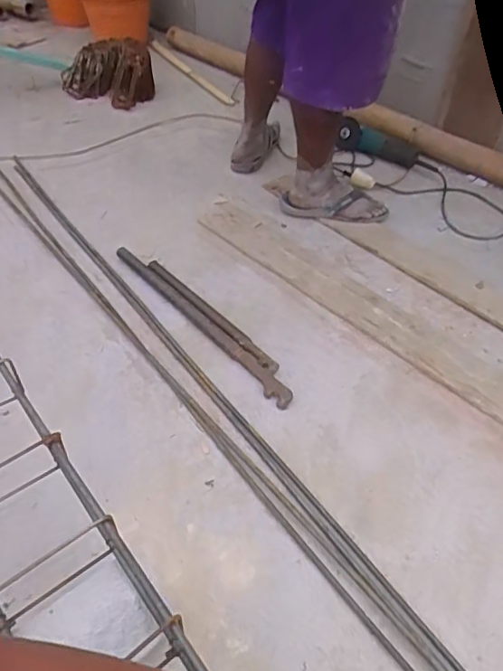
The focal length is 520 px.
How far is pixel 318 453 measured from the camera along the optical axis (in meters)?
0.89

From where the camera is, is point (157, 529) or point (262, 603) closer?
point (262, 603)

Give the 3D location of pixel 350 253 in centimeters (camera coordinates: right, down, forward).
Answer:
(25.1, -20.7, 132.4)

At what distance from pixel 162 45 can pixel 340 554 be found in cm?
227.4

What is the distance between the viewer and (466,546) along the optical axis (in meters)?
0.79

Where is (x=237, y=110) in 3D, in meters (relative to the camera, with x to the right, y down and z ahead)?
(-0.050, -0.805, 1.870)

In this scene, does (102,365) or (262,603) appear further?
(102,365)

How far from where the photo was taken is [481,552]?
0.79m

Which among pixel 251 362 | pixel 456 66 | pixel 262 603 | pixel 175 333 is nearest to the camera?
pixel 262 603

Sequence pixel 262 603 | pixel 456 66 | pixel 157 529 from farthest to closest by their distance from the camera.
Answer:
pixel 456 66 → pixel 157 529 → pixel 262 603

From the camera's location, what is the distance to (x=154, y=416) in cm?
93.3

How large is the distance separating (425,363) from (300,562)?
46.9 centimetres

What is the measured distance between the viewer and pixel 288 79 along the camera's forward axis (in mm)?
1118

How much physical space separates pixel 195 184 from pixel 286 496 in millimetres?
859

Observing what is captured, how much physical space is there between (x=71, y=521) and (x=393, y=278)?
91.5 cm

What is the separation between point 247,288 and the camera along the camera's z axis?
1204 mm

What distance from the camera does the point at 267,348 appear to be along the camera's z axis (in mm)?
1048

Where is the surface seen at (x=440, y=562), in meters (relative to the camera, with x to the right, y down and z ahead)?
(0.280, 0.338, 0.775)

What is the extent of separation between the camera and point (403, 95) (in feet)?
5.12

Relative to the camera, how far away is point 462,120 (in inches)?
70.49

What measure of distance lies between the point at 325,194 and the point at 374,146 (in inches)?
14.68

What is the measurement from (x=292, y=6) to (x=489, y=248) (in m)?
0.76

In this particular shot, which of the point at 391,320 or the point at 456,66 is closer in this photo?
the point at 391,320
